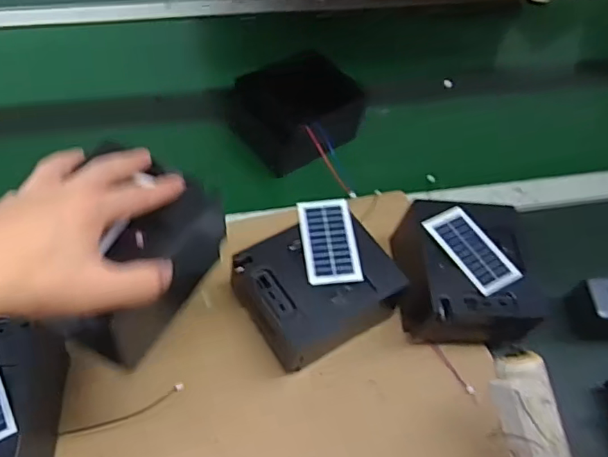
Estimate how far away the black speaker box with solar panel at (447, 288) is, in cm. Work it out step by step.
Endpoints: (400, 303), (546, 303)
Real size ≈ 15.5 cm
Apparent size = 546 - 400 = 146 px
Focal length ≈ 530 px
Distance from the camera = focal length · real size / apparent size = 530 · 15.5 / 146 = 56.3 cm
